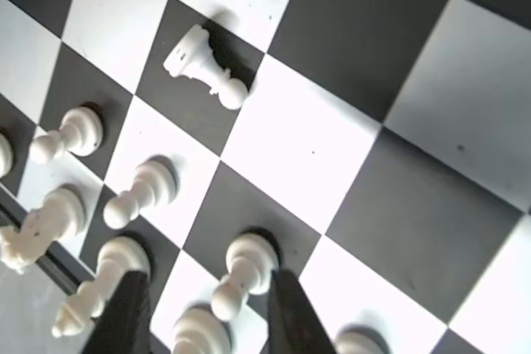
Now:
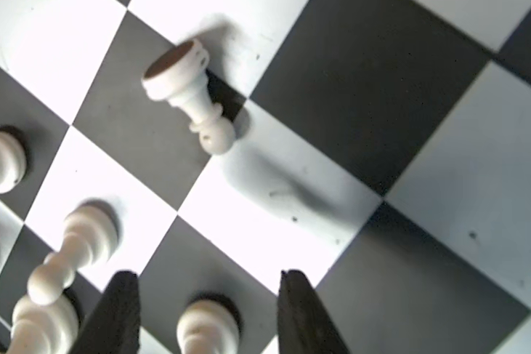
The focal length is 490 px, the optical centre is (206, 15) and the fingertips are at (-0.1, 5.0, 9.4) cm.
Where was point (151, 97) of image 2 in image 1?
[171, 73]
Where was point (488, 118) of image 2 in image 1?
[458, 43]
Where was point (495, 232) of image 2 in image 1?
[479, 143]
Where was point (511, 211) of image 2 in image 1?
[490, 123]
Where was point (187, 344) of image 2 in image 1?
[234, 263]
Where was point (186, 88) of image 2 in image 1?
[196, 61]
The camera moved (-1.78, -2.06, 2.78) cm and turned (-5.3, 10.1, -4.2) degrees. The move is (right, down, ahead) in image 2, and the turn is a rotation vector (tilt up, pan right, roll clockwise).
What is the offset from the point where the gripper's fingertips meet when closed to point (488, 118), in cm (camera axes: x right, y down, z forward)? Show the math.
In image 1: (458, 43)
Lens distortion: small
With the camera's turn undone = (458, 43) rotated by (5.3, -10.1, 4.2) degrees = (356, 11)
Parallax in x = 356 - 488 = -132 px
Pixels from centre = 356 - 206 = 150 px
Depth = (focal length × move right - pixels from centre × move ahead) / parallax = (490 × (-1.78) - 150 × 2.78) / (-132) = (-872.2 - 417) / (-132) = -1289.2 / (-132) = 9.8 cm
Right of the camera ≈ 5.6 cm
Down from the camera ≈ 1.9 cm
Offset = (right, down, depth) - fingertips = (5.6, 1.9, 9.8) - (-0.1, 5.0, 9.4) = (5.7, -3.1, 0.4) cm
Between the fingers? no
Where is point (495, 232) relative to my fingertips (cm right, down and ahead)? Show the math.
In image 1: (479, 143)
Lens distortion: small
With the camera's turn undone = (479, 143) rotated by (5.3, -10.1, 4.2) degrees = (364, 103)
Parallax in x = 364 - 495 = -131 px
Pixels from centre = 364 - 206 = 158 px
Depth = (focal length × move right - pixels from centre × move ahead) / parallax = (490 × (-1.78) - 158 × 2.78) / (-131) = (-872.2 - 439.24) / (-131) = -1311.44 / (-131) = 10.0 cm
Right of the camera ≈ 5.9 cm
Down from the camera ≈ 4.1 cm
Offset = (right, down, depth) - fingertips = (5.9, 4.1, 10.0) - (-0.1, 5.0, 9.4) = (6.0, -0.9, 0.6) cm
Between the fingers? no
